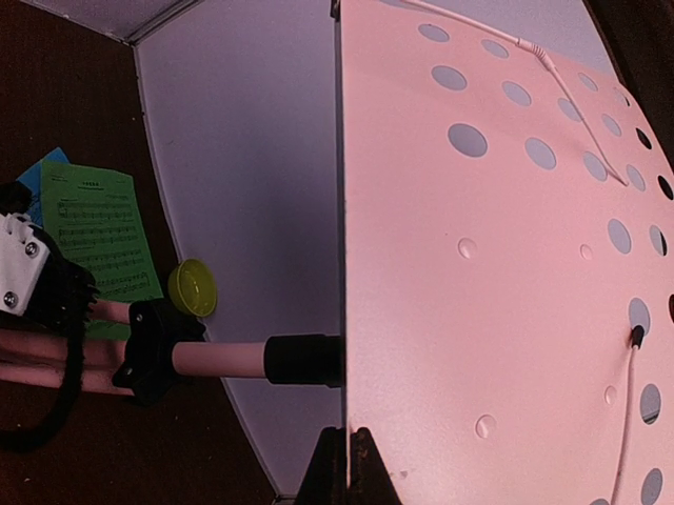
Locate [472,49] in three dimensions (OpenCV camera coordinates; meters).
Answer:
(0.077, -0.119, 0.179)

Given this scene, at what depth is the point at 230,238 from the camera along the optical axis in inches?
26.67

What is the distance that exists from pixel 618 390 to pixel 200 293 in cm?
68.7

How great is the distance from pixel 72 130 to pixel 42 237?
0.490 metres

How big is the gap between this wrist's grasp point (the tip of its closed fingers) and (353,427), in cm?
0.4

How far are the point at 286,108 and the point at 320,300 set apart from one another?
0.366m

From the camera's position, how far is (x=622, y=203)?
156 mm

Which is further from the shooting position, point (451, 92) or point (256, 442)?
point (256, 442)

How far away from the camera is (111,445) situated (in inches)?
15.04

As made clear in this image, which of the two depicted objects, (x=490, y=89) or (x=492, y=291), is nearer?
(x=492, y=291)

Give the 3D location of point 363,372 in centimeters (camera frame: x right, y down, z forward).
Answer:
(0.6, 3.6, 10.1)

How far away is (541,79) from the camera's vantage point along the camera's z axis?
0.185m

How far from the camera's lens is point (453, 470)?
95 mm

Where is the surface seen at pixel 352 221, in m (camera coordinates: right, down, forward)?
(0.003, -0.010, 0.118)

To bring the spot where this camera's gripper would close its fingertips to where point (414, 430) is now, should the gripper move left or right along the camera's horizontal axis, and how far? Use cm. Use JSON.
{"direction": "right", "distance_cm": 2.0}

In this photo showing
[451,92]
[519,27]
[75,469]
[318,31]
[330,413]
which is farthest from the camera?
[330,413]

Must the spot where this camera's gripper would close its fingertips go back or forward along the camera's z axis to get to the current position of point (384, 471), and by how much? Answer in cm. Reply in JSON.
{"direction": "back", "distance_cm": 2.5}

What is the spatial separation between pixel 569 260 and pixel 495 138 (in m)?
0.065

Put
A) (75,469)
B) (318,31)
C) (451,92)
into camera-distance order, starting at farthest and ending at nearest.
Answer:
(318,31)
(75,469)
(451,92)

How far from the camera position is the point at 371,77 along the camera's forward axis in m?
0.150

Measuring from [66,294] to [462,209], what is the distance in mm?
169

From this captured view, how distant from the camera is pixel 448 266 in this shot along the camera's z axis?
4.68 inches

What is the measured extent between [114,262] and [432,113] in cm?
55.0

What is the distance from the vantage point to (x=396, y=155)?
0.438 feet

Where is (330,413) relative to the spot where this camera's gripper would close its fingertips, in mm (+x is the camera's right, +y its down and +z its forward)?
(-26, 284, 595)

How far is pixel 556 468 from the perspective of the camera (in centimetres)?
9.9

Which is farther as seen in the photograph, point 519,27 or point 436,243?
point 519,27
